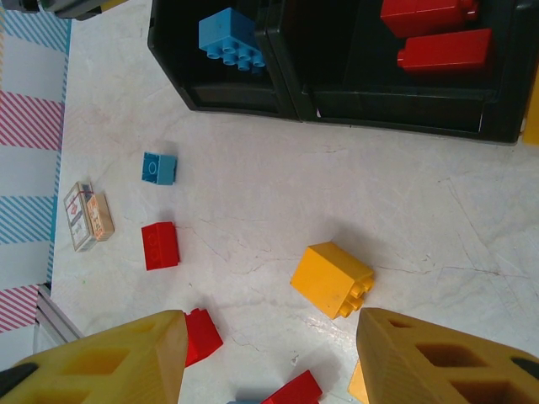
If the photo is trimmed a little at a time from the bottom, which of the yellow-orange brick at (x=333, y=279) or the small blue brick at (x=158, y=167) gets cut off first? the yellow-orange brick
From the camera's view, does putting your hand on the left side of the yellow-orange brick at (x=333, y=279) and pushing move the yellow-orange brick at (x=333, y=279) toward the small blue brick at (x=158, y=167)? no
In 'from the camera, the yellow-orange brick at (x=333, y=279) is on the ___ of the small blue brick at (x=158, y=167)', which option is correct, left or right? right
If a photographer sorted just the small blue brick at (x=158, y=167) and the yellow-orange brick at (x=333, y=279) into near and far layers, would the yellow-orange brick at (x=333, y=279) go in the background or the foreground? the foreground
